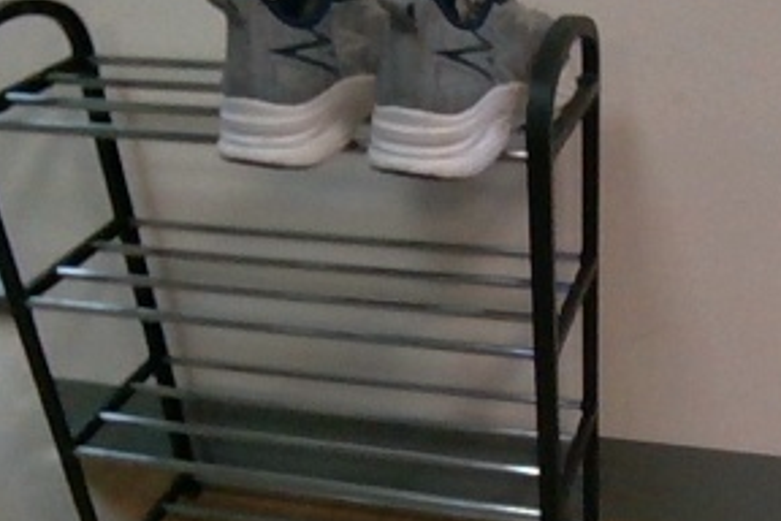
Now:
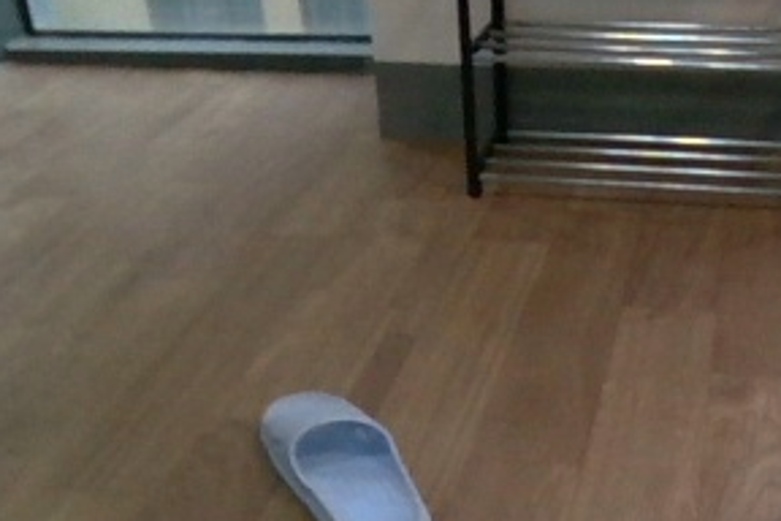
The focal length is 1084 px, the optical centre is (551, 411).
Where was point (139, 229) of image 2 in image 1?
hidden
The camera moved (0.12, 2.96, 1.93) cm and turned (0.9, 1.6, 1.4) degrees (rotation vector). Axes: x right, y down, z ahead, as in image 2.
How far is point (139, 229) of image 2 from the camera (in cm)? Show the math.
Same point in image 1: hidden, so can't triangulate
Depth by eye ≈ 148.2 cm
